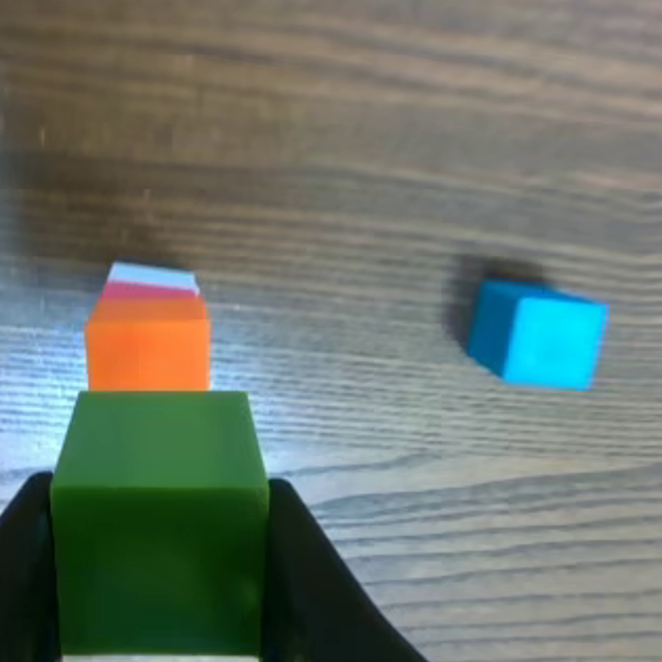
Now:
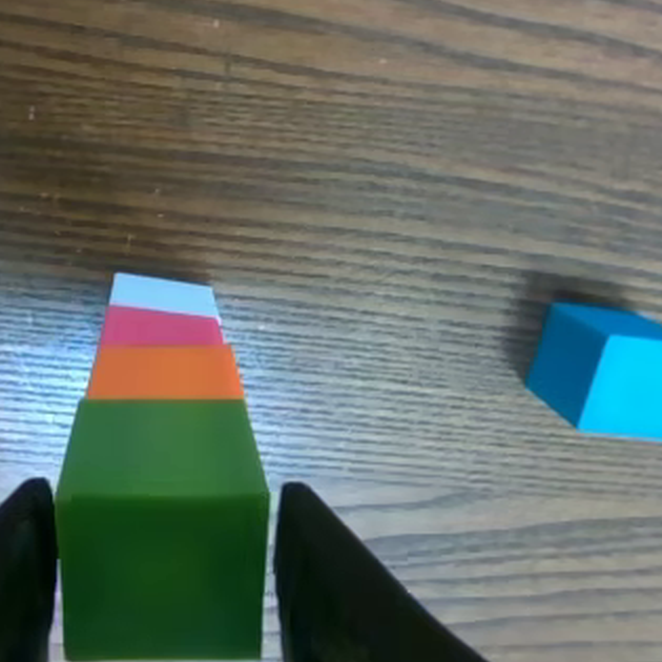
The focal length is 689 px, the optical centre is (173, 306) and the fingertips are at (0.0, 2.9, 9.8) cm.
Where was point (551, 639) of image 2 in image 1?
[513, 593]
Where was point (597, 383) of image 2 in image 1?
[514, 341]
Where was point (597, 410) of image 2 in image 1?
[517, 363]
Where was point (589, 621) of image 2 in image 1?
[543, 574]
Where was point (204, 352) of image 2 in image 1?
[186, 324]
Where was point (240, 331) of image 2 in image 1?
[219, 311]
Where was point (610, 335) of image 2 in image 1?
[521, 298]
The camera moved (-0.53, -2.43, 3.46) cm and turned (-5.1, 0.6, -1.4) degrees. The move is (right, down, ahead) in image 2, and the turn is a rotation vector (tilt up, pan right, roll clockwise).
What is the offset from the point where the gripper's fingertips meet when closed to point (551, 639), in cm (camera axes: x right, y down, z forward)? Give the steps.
In image 1: (513, 593)
Lens distortion: small
Without the rotation = (513, 593) rotated by (5.1, -0.6, 1.4) degrees = (487, 530)
Shift in y = 530 - 639 = -109 px
Pixels from centre = 530 - 306 = 224 px
Depth = (focal length * move down - pixels from centre * move ahead) / shift = (689 * (-2.43) - 224 * 3.46) / (-109) = (-1674.27 - 775.04) / (-109) = -2449.31 / (-109) = 22.5 cm
Right of the camera: about 12.6 cm
Down from the camera: about 11.0 cm
Offset = (right, down, depth) - fingertips = (12.6, 11.0, 22.5) - (0.0, 2.9, 9.8) = (12.6, 8.1, 12.7) cm
If I closed now, would that point be between the fingertips? no
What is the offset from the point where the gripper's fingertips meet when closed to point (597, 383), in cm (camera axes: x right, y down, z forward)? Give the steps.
In image 1: (514, 341)
Lens distortion: small
Without the rotation = (514, 341) rotated by (5.1, -0.6, 1.4) degrees = (504, 288)
Shift in y = 288 - 383 = -95 px
Pixels from centre = 288 - 306 = -18 px
Depth = (focal length * move down - pixels from centre * move ahead) / shift = (689 * (-2.43) - (-18) * 3.46) / (-95) = (-1674.27 - (-62.28)) / (-95) = -1611.99 / (-95) = 17.0 cm
Right of the camera = (x - centre x) * depth / focal length = (597 - 173) * 17.0 / 689 = 10.5 cm
Down from the camera = (y - centre y) * depth / focal length = (383 - 306) * 17.0 / 689 = 1.9 cm
Offset = (right, down, depth) - fingertips = (10.5, 1.9, 17.0) - (0.0, 2.9, 9.8) = (10.5, -1.0, 7.2) cm
If I closed now, would that point be between the fingertips? no
